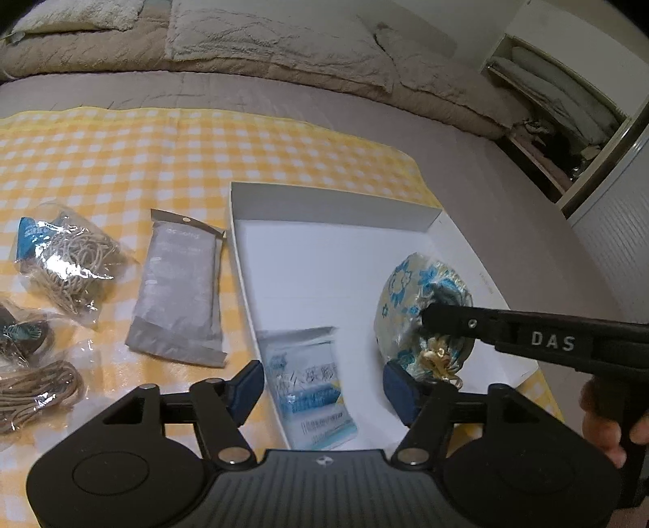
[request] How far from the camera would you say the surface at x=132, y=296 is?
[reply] 22.3cm
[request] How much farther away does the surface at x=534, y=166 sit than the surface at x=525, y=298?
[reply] 59.1cm
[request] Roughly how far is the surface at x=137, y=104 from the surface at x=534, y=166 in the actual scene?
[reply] 150.3cm
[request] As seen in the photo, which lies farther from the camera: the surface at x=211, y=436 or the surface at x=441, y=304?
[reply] the surface at x=441, y=304
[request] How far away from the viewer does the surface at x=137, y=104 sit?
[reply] 38.9cm
